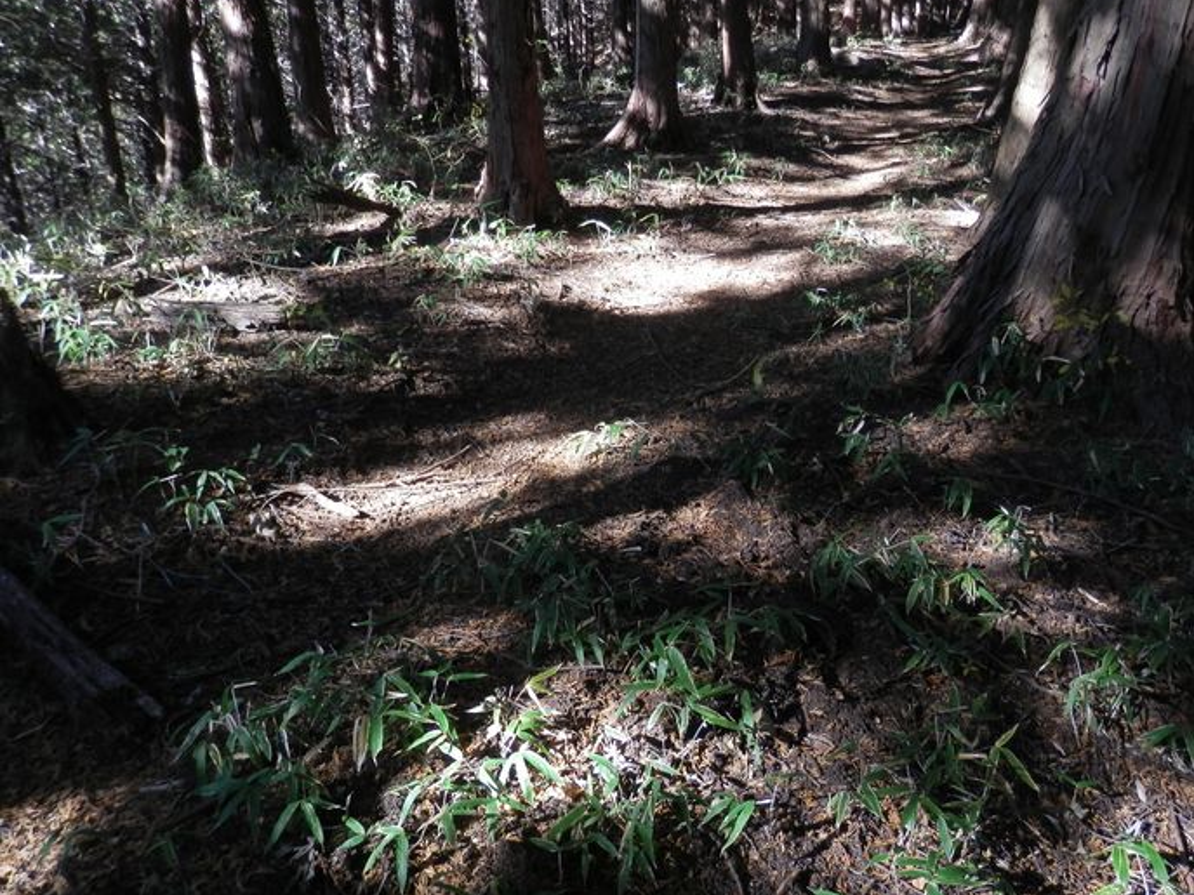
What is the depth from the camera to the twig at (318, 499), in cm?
310.0
